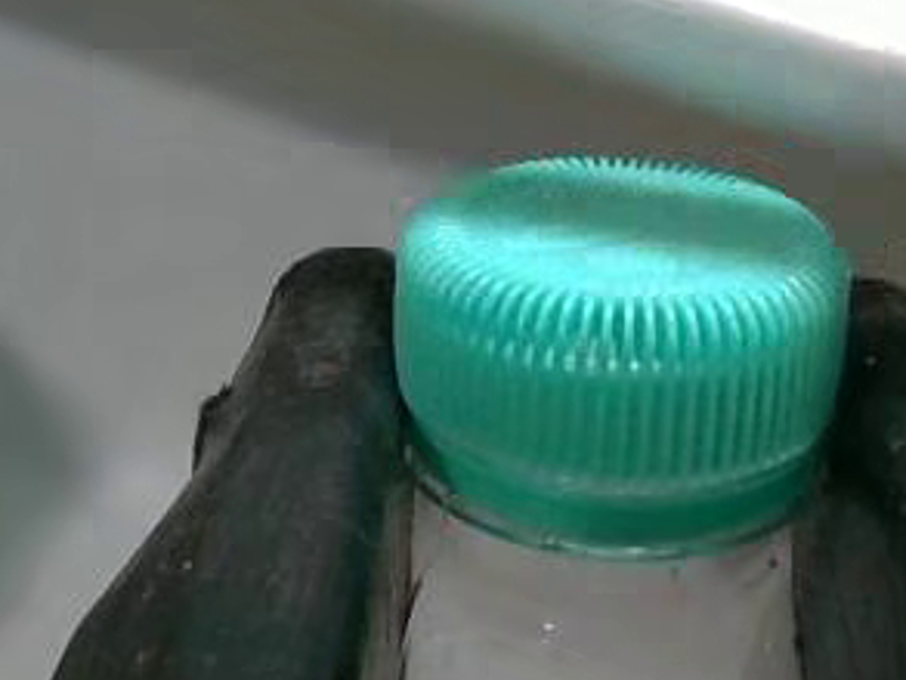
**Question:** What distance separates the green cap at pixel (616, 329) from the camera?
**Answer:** Its depth is about 7.1cm.

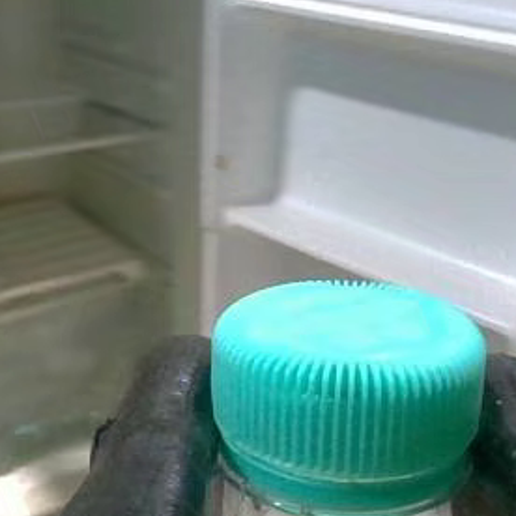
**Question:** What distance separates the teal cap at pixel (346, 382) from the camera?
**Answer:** Its depth is about 7.1cm.

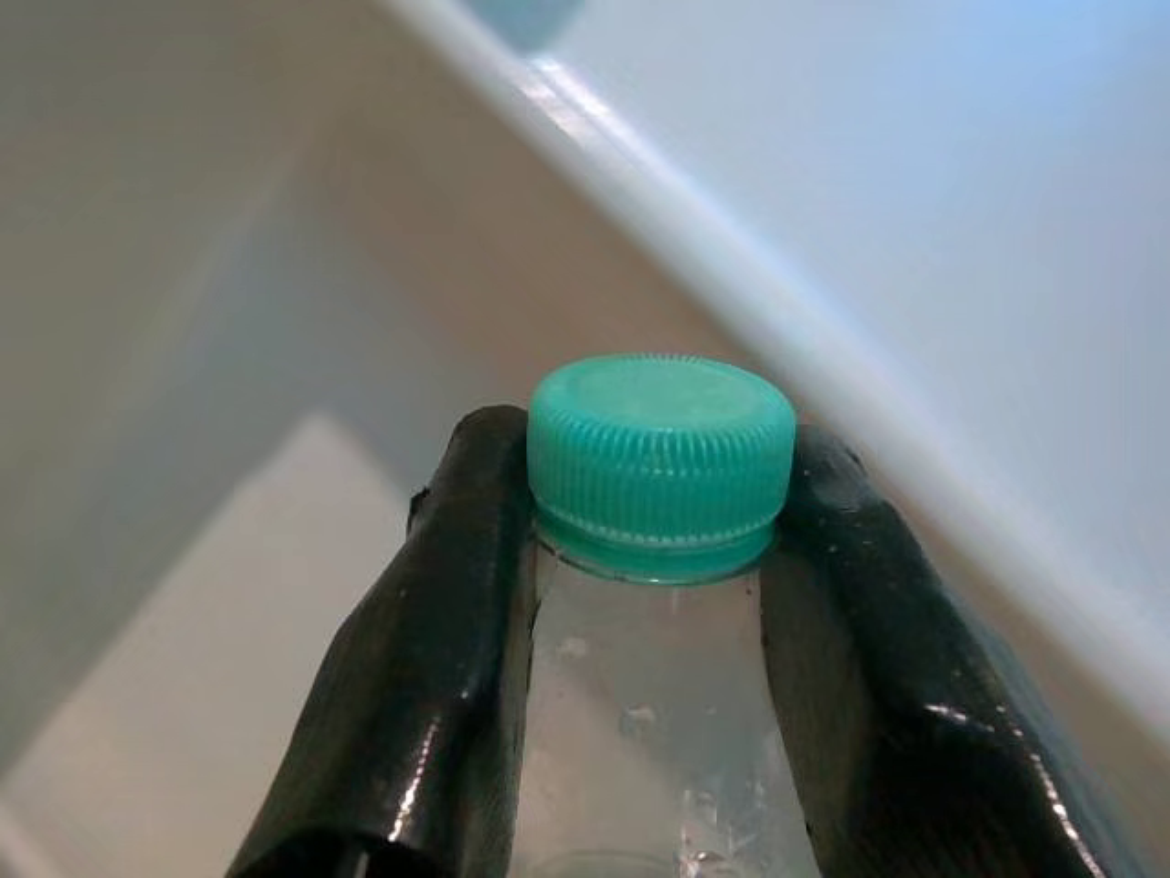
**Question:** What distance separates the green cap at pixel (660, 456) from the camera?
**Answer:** Its depth is about 7.1cm.

